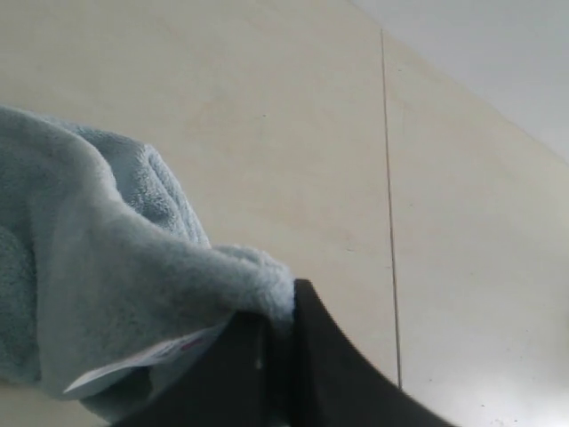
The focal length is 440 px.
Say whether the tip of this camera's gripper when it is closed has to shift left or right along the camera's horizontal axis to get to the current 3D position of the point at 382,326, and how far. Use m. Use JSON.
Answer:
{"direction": "right", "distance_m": 0.101}

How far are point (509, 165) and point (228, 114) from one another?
22.13 inches

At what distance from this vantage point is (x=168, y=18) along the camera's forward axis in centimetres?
43.1

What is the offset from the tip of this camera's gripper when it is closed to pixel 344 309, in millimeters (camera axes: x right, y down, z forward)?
(60, 78, 301)

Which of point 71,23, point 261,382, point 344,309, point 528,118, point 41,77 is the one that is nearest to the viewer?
point 261,382

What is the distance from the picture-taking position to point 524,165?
803mm

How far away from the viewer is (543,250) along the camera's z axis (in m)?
0.72

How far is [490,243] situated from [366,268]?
26.5cm

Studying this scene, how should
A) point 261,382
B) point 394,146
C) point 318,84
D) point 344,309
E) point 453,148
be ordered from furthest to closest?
point 453,148 > point 394,146 > point 318,84 > point 344,309 > point 261,382

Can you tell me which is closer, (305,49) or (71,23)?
(71,23)

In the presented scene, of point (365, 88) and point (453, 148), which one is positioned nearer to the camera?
point (365, 88)

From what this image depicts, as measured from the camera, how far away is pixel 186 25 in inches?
17.45

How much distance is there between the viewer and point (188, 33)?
44.1 centimetres

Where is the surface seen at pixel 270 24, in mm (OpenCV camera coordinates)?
(-14, -203, 526)

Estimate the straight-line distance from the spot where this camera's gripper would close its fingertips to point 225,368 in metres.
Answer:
0.05

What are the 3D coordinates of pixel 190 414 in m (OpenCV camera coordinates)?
(-0.013, 0.030, 0.061)

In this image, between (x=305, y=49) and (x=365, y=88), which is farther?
(x=365, y=88)

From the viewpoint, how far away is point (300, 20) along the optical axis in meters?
0.57

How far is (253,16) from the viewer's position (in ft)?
1.68

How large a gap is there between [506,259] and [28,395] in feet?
1.98

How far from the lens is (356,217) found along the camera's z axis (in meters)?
0.48

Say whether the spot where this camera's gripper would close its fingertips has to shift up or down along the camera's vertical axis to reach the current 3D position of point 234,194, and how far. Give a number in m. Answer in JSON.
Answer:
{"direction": "up", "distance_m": 0.032}

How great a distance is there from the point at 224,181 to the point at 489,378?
15.14 inches

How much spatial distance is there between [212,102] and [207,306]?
13.42 inches

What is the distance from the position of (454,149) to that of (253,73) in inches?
14.19

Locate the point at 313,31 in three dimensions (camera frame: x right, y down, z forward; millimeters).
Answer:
(40, -212, 573)

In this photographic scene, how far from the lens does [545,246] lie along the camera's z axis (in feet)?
2.38
